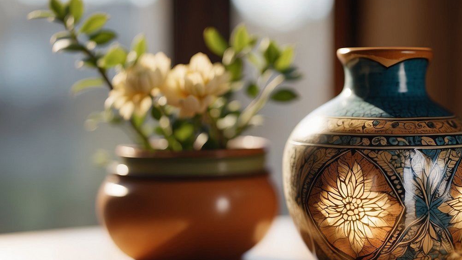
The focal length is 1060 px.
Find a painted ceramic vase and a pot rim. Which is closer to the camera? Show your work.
Painted ceramic vase: pixel (387, 178), depth ≈ 101.2 cm
Pot rim: pixel (229, 152), depth ≈ 122.0 cm
Depths: 101.2 < 122.0
Closer: painted ceramic vase
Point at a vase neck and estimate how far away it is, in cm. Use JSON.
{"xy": [385, 79], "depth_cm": 107.7}
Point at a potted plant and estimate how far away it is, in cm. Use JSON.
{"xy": [180, 138], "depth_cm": 125.4}
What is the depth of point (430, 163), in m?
1.018
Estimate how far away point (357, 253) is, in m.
1.050
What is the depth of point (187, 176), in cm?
120.2
